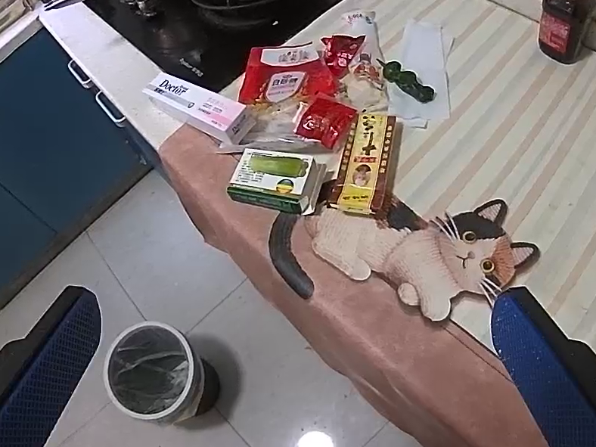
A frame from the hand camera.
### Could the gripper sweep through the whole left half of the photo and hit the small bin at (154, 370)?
Yes.

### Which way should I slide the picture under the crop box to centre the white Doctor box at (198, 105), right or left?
Right.

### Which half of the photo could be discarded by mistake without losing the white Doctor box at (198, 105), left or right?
Right.

